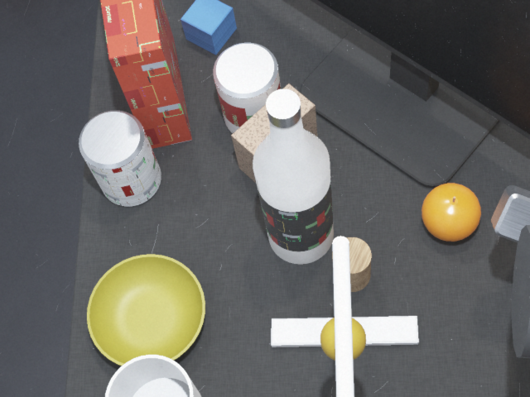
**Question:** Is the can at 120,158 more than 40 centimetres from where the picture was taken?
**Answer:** Yes.

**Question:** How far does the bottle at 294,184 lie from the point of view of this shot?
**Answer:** About 91.6 centimetres.

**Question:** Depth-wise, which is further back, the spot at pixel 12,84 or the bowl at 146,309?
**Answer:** The spot at pixel 12,84.

